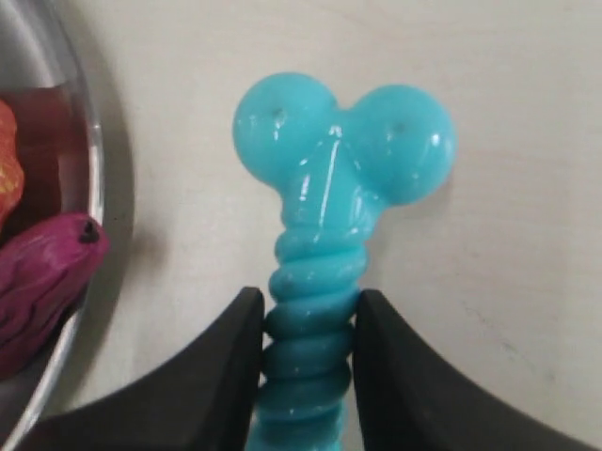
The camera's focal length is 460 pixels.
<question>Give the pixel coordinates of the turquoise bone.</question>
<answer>(324, 236)</answer>
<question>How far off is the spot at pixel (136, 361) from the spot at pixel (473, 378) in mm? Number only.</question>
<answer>106</answer>
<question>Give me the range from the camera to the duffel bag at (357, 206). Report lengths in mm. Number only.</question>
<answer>no duffel bag in view</answer>
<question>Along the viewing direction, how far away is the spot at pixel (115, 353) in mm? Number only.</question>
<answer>149</answer>
